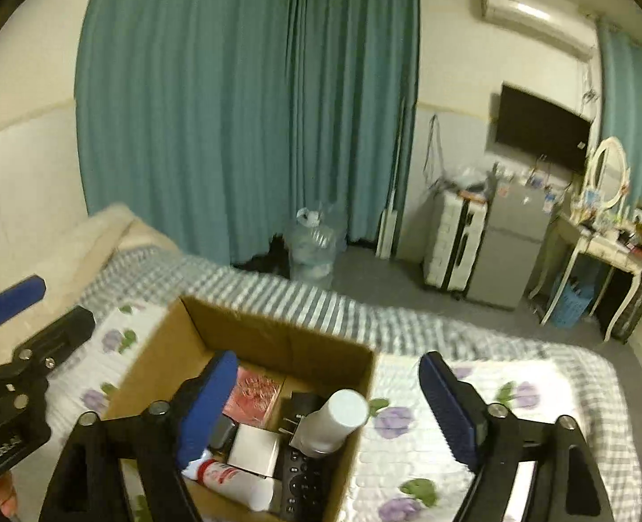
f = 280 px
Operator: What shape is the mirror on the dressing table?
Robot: The mirror is oval.
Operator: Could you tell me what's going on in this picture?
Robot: Black and blue robot grippers are positioned around an open cardboard box of small household items on a bed, in a room with teal curtains and a dressing table.
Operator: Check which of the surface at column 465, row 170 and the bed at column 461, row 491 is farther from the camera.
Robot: surface at column 465, row 170
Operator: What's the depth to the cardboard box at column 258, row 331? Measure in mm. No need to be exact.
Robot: 276
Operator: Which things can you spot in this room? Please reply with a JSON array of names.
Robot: ["cardboard box", "bed", "curtains", "television", "air conditioner", "small fridge", "suitcase", "dressing table", "mirror", "blue basket", "large clear plastic bottle", "remote control", "white bottle", "robot grippers"]
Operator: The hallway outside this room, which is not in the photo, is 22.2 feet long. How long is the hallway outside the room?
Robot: 22.2 feet
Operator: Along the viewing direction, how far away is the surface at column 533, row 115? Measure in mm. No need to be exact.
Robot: 1184
